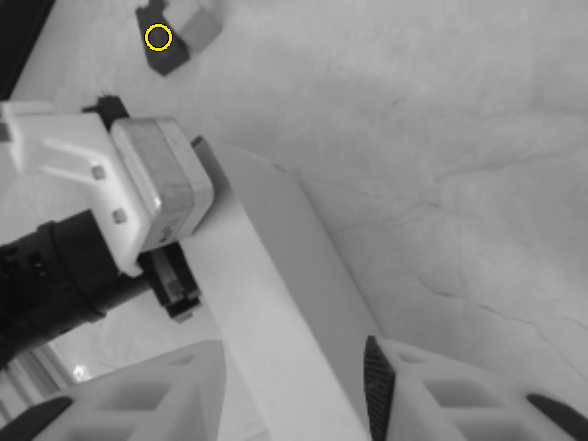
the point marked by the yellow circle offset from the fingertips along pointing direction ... 28 cm
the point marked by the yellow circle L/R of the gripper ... Left
